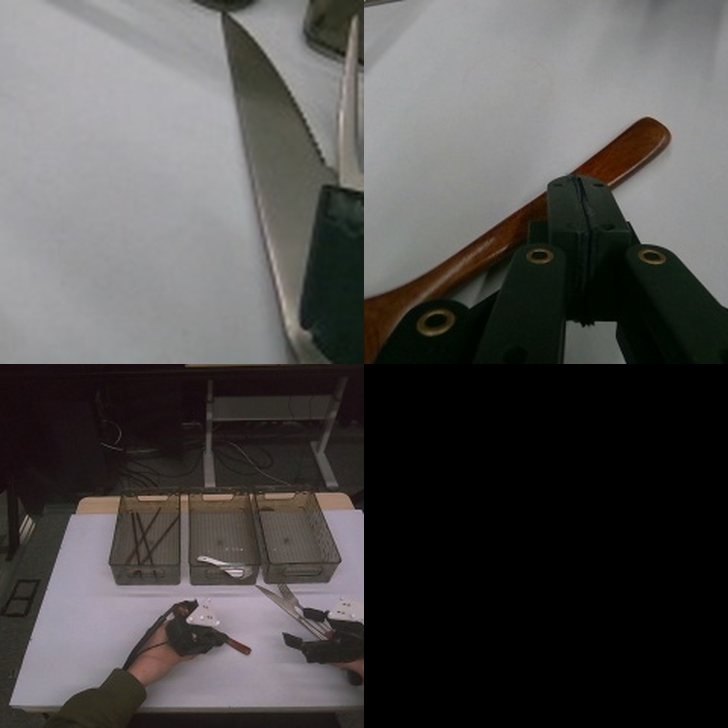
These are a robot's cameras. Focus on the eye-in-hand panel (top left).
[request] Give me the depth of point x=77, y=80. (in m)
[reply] The camera is 0.199 metres from point x=77, y=80.
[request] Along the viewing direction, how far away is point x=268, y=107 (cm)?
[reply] Around 19.5 centimetres.
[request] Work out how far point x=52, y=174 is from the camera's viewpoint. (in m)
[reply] It's about 0.175 metres away.
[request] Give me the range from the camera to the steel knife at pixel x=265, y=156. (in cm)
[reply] Estimated at 18.2 centimetres.
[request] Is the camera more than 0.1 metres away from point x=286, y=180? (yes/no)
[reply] yes
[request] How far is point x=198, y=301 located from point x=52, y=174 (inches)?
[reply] Straight line: 2.0 inches.
